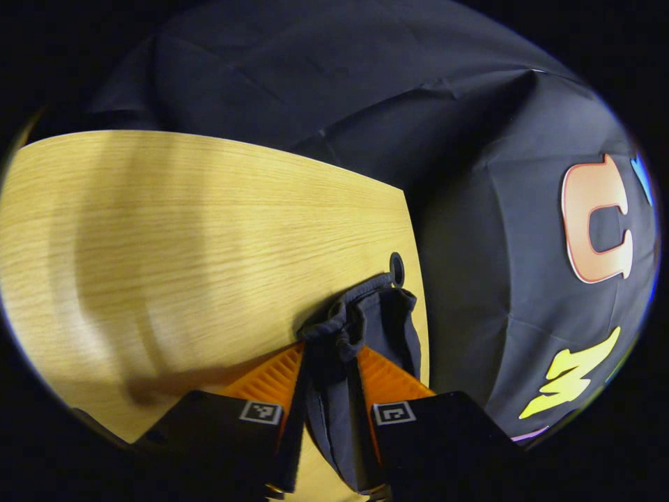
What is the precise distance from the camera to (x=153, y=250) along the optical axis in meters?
0.073

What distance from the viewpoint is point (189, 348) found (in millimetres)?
77

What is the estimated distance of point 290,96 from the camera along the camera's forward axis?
37.5 centimetres

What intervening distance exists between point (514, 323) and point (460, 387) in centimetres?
22.5

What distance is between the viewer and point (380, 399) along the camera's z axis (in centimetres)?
7.2

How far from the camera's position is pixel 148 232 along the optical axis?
7.1cm

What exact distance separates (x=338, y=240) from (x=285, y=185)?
73 millimetres

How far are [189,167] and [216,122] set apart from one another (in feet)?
1.587

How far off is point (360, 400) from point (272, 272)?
3.62 inches

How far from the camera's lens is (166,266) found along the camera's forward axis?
7.7cm

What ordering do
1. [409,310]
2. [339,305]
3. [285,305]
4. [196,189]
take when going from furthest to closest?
[409,310] > [339,305] > [285,305] > [196,189]

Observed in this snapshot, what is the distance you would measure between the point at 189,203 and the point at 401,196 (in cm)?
39.8

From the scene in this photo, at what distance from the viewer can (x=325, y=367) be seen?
0.124m

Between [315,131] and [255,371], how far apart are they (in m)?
0.558

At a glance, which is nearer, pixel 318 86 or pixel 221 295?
pixel 221 295

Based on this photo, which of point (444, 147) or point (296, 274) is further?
point (444, 147)

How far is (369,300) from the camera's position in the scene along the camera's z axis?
0.187 meters

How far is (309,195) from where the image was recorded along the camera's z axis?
0.168 meters

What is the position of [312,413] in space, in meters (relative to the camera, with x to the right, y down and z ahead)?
(-0.015, 0.120, 0.109)

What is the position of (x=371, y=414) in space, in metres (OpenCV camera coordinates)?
(0.013, 0.068, 0.060)

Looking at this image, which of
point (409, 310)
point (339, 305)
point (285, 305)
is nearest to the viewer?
point (285, 305)

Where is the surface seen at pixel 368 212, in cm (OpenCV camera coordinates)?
(4.1, -5.2, 26.0)

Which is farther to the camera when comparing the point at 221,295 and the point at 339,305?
the point at 339,305
